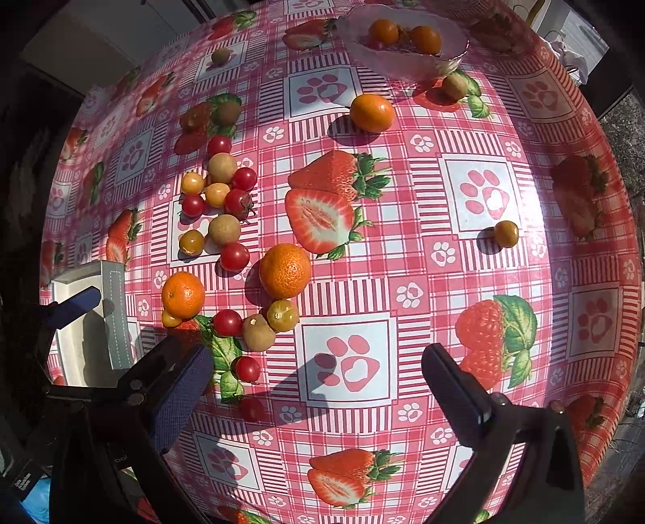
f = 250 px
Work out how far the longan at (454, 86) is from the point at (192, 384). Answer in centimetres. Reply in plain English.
Roughly 28.7 centimeters.
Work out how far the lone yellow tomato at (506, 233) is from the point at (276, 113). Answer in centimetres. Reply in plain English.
Roughly 22.8 centimeters.
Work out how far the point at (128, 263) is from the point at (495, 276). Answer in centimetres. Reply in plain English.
Roughly 36.9 centimeters.
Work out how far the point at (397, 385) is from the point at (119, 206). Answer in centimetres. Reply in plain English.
Roughly 37.1 centimeters.
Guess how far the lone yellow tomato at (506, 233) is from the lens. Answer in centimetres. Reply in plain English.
Approximately 14.5 centimeters.
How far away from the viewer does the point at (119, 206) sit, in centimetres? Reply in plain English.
Approximately 23.9 centimeters.
